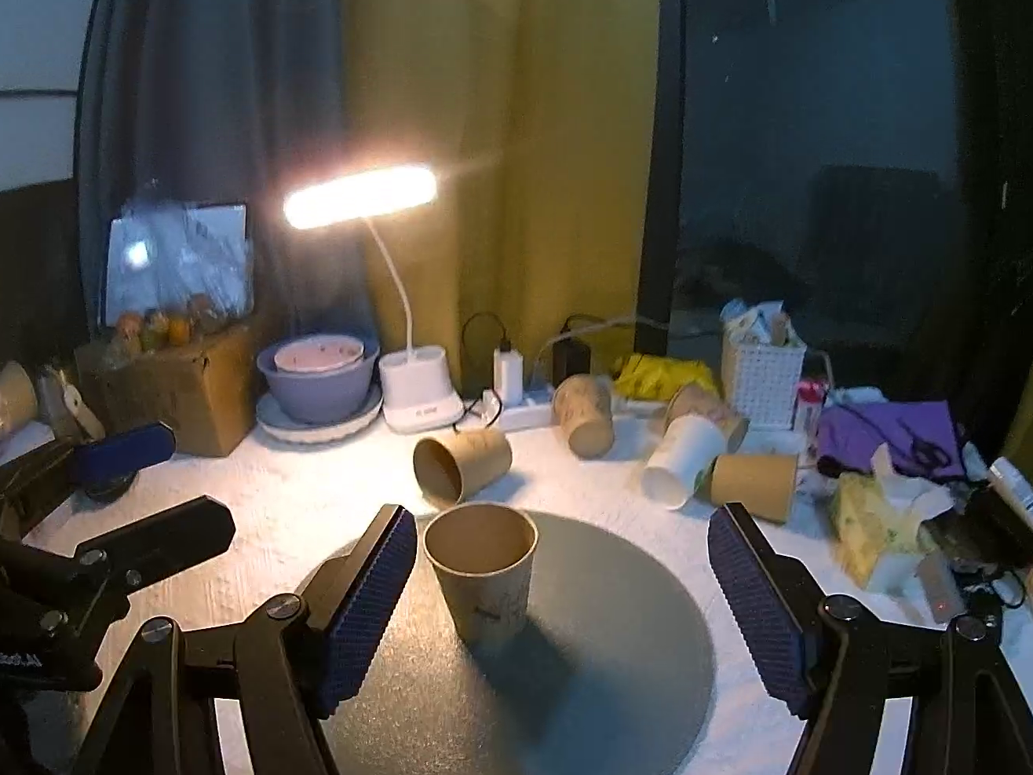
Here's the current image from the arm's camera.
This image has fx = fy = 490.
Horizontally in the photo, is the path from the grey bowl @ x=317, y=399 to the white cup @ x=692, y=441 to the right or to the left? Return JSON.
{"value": "right"}
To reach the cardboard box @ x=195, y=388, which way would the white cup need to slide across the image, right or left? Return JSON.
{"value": "left"}
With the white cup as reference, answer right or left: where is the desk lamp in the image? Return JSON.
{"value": "left"}
